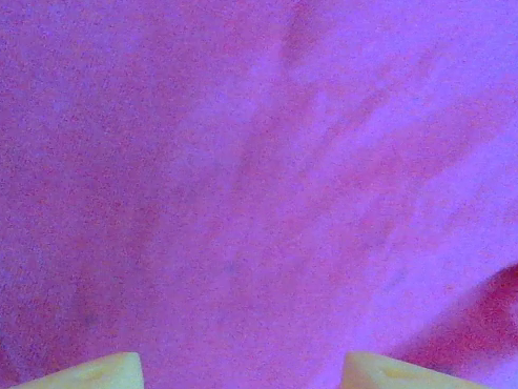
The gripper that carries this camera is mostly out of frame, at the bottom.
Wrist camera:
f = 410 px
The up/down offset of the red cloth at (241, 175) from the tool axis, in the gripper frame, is 29 mm up.
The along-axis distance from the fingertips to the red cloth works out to 50 mm.
